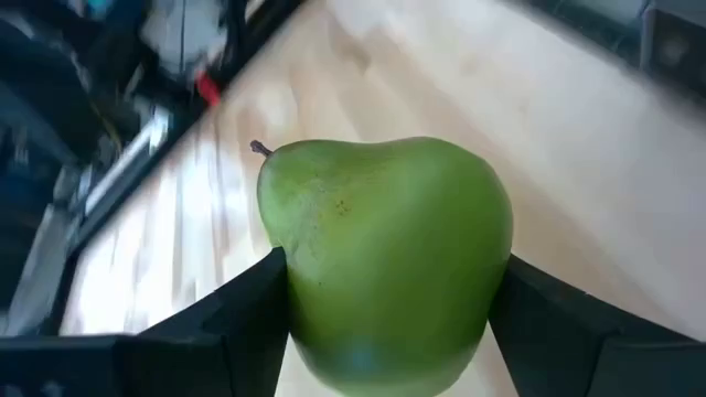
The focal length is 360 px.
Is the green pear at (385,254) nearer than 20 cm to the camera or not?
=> Yes.
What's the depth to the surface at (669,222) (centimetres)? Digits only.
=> 14.9
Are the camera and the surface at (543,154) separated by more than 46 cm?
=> No.
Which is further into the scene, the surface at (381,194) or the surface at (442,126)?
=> surface at (442,126)
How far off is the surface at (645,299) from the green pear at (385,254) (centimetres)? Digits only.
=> 13.0
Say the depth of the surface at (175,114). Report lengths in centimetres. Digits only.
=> 51.5
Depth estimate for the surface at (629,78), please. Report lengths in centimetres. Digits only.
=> 18.2
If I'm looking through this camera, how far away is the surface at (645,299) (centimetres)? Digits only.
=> 14.4
